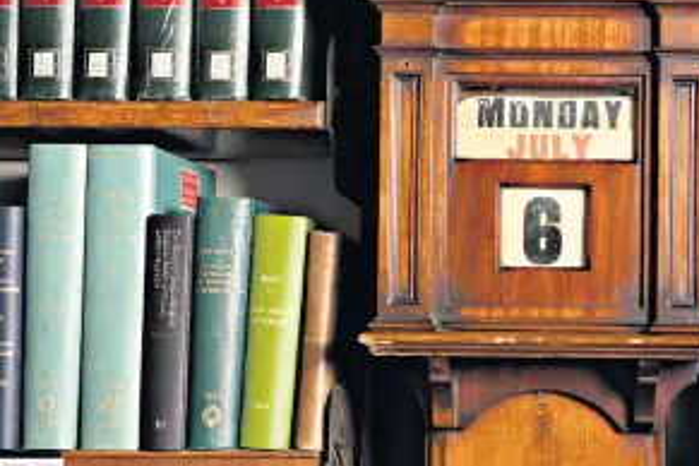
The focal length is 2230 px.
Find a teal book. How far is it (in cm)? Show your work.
Position in the image: (54, 294)
Edges: (49, 447), (58, 145)
Size in pixels = sqrt((58 - 49)^2 + (447 - 145)^2) = 302 px
Real size: about 27.8 cm
Depth = focal length * real size / size in pixels = 2230 * 27.8 / 302 = 205.3 cm
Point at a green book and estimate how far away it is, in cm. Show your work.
Position in the image: (275, 330)
Edges: (265, 447), (282, 214)
Size in pixels = sqrt((282 - 265)^2 + (447 - 214)^2) = 234 px
Real size: about 21.7 cm
Depth = focal length * real size / size in pixels = 2230 * 21.7 / 234 = 206.8 cm
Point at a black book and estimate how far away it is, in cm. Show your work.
Position in the image: (166, 332)
Edges: (162, 450), (171, 214)
Size in pixels = sqrt((171 - 162)^2 + (450 - 214)^2) = 236 px
Real size: about 21.8 cm
Depth = focal length * real size / size in pixels = 2230 * 21.8 / 236 = 206.0 cm
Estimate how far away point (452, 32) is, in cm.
200.2
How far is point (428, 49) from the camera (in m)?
1.992
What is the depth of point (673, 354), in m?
1.959
